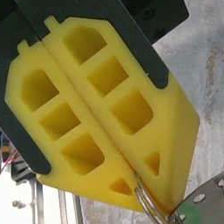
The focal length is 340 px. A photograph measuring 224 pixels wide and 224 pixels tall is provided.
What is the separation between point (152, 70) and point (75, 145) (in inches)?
1.30

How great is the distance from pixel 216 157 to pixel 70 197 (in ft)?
0.569

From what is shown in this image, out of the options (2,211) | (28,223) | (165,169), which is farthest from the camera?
(2,211)

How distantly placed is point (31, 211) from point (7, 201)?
47mm

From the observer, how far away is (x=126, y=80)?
4.02 inches

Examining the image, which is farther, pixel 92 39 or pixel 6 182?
pixel 6 182

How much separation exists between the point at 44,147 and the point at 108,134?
0.020 m

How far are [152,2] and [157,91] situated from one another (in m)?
0.063

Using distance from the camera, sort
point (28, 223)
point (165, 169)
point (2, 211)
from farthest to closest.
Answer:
point (2, 211), point (28, 223), point (165, 169)

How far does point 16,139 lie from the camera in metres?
0.111

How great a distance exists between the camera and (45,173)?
108 mm

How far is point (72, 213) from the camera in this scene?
380 millimetres

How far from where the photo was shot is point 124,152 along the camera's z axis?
10.2 cm

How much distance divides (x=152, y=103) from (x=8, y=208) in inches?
14.99

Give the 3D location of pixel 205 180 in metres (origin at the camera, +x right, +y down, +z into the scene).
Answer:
(0.090, 0.067, 0.319)

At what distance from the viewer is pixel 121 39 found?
0.341ft

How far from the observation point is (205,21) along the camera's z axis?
45.8 centimetres

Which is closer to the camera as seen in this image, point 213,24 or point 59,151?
point 59,151

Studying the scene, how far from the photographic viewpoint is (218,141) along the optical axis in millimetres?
336

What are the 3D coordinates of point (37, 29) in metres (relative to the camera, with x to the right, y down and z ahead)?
(-0.022, -0.025, 0.111)

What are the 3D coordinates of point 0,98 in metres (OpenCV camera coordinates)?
(-0.034, -0.004, 0.113)

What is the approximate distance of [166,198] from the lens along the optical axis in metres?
0.100
